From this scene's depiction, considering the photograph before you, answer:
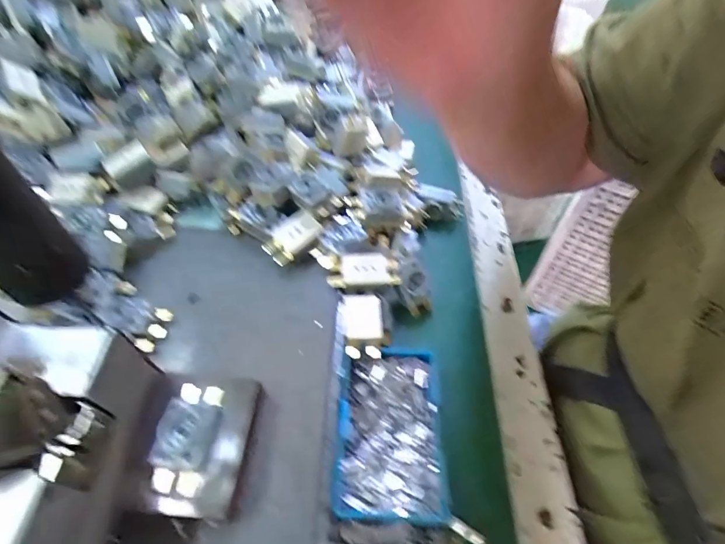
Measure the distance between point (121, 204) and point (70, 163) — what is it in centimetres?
6.5

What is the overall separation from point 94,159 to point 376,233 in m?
0.269

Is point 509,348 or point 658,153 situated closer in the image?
point 658,153

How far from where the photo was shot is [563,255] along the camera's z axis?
102.0cm

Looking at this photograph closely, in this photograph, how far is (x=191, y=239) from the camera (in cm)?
37.2

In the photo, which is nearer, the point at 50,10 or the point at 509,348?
the point at 509,348

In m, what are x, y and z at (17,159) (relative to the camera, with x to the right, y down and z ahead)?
(-0.303, -0.099, 0.350)

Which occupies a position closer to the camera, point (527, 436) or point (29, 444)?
point (29, 444)

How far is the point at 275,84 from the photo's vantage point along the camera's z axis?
1.367 ft

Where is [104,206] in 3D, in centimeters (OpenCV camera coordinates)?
(-22.1, -5.6, 34.1)

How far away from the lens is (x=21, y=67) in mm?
393

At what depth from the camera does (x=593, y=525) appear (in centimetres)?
27.8

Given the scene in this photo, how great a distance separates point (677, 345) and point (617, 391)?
0.243 ft

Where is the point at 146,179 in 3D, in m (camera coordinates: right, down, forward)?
(-0.201, -0.086, 0.371)

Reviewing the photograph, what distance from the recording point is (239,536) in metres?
0.237

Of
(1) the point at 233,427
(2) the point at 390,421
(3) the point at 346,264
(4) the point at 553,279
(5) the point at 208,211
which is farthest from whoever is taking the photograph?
(4) the point at 553,279

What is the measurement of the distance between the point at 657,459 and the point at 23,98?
2.005ft

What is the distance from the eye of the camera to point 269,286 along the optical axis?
0.336 metres

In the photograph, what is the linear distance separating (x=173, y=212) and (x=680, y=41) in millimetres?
396

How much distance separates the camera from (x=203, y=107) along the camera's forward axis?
0.400 metres

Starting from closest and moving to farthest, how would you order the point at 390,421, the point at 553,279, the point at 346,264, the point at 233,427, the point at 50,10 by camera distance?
the point at 233,427
the point at 390,421
the point at 346,264
the point at 50,10
the point at 553,279

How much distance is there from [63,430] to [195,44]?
1.398 ft

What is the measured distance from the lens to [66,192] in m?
0.344
